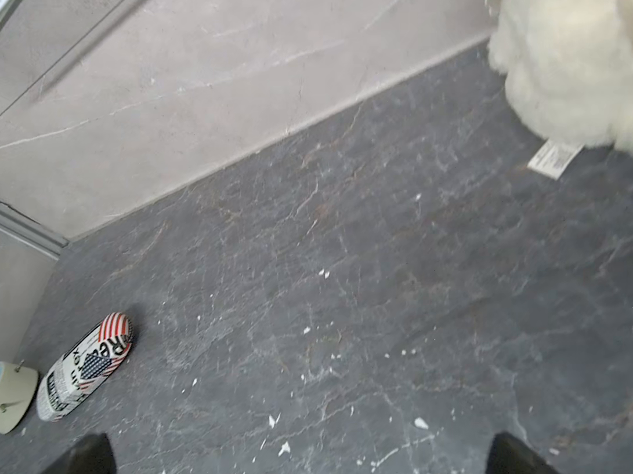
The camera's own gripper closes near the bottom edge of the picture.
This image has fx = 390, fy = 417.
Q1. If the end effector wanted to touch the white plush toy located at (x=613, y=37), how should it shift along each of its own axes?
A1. Right by 17.5 centimetres, then up by 8.1 centimetres, then forward by 18.5 centimetres

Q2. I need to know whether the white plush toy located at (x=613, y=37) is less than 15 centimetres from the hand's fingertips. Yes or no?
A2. No

